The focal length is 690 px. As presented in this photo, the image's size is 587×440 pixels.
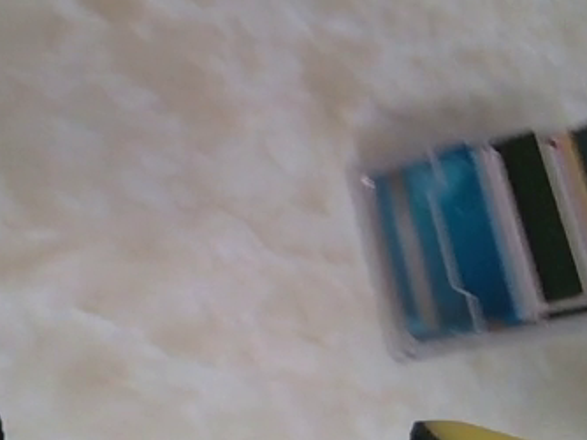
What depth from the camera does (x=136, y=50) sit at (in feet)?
1.118

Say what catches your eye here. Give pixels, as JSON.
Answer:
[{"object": "clear case", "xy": [380, 233]}]

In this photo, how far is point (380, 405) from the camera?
35.1 cm

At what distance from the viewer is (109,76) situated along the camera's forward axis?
33.0cm

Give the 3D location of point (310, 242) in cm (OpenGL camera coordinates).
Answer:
(0.8, -1.1, -35.9)

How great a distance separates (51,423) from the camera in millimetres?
270

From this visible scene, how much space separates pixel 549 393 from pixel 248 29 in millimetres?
263

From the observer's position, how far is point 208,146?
1.133ft

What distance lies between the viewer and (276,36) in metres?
0.389

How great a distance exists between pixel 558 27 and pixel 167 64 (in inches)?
12.26

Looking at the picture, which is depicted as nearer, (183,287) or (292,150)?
(183,287)

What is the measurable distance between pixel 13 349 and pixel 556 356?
30.2cm

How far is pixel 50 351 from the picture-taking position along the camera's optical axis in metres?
0.278

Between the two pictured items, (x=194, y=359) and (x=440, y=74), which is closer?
(x=194, y=359)

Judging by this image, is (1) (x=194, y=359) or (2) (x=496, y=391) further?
(2) (x=496, y=391)

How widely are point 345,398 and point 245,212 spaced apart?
0.335 ft

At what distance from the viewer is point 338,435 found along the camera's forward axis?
33.4cm

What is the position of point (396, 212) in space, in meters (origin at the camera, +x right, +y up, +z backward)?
(0.053, 0.004, -0.373)
